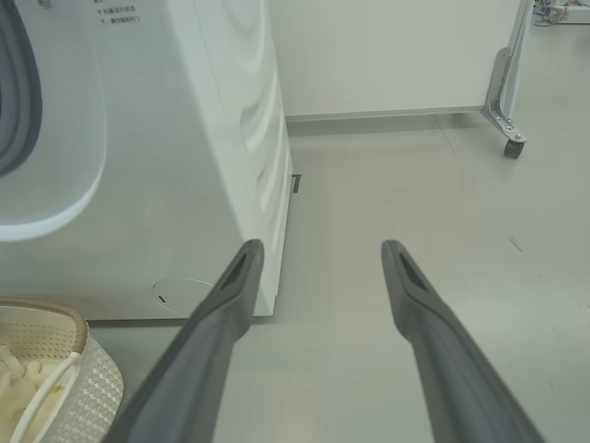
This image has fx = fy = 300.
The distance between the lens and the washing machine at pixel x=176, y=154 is 29.1 centimetres.
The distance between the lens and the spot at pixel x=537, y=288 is 49.1 centimetres.
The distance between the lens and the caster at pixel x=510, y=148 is 78.6 centimetres.
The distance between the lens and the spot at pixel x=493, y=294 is 49.4 centimetres.
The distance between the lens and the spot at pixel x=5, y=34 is 24.7 centimetres.
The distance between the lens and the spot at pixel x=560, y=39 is 169.5 centimetres.
